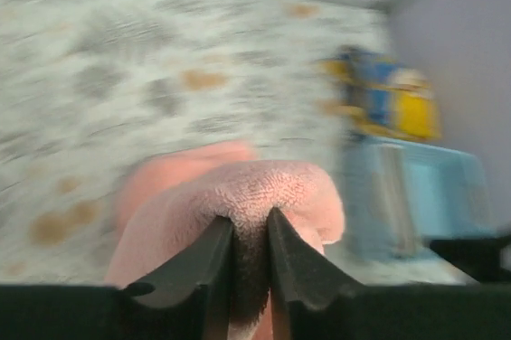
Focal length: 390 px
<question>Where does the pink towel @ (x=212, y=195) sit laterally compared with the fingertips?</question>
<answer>Left by 13 millimetres</answer>
